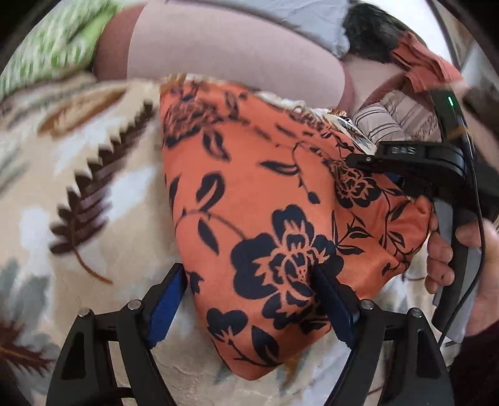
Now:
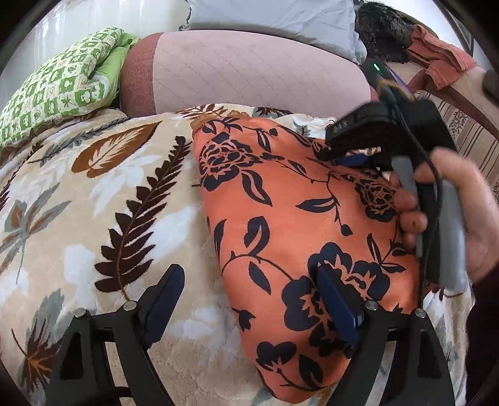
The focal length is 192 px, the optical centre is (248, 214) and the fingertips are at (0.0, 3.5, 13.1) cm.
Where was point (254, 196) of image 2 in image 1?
[212, 152]
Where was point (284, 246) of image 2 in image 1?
[238, 203]
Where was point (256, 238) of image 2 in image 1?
[208, 193]
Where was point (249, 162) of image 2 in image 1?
[212, 120]
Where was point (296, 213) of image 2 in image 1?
[255, 172]
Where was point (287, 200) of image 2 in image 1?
[247, 159]
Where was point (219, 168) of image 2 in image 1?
[182, 125]
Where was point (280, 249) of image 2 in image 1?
[233, 206]
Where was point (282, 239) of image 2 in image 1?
[237, 196]
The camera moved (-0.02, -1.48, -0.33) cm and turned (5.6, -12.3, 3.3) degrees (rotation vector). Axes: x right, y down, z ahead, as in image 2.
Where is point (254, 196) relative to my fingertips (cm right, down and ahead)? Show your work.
Same point in image 1: (212, 152)
Lens distortion: small
Without the rotation = (212, 152) rotated by (-5.6, 12.3, -3.3) degrees = (251, 174)
Parallax in y = 174 - 196 = -22 px
Pixels from centre = 174 - 214 = -40 px
Depth = (focal length × move down - pixels from centre × move ahead) / parallax = (192 × (-1.48) - (-40) × (-0.33)) / (-22) = (-284.16 - 13.2) / (-22) = -297.36 / (-22) = 13.5 cm
Right of the camera = (x - centre x) × depth / focal length = (254 - 248) × 13.5 / 192 = 0.4 cm
Down from the camera = (y - centre y) × depth / focal length = (196 - 214) × 13.5 / 192 = -1.3 cm
From the fingertips = (right, down, depth) - fingertips = (0.4, -1.3, 13.5) - (0.0, 3.5, 13.1) = (0.4, -4.8, 0.4) cm
Between the fingers? no
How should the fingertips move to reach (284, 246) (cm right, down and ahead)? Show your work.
Same point in image 1: (238, 203)
Lens distortion: small
Without the rotation = (238, 203) rotated by (-5.6, 12.3, -3.3) degrees = (279, 221)
Parallax in y = 221 - 246 = -25 px
Pixels from centre = 221 - 214 = 7 px
Depth = (focal length × move down - pixels from centre × move ahead) / parallax = (192 × (-1.48) - 7 × (-0.33)) / (-25) = (-284.16 - (-2.31)) / (-25) = -281.85 / (-25) = 11.3 cm
Right of the camera = (x - centre x) × depth / focal length = (284 - 248) × 11.3 / 192 = 2.1 cm
Down from the camera = (y - centre y) × depth / focal length = (246 - 214) × 11.3 / 192 = 1.9 cm
From the fingertips = (right, down, depth) - fingertips = (2.1, 1.9, 11.3) - (0.0, 3.5, 13.1) = (2.1, -1.6, -1.8) cm
Between the fingers? no
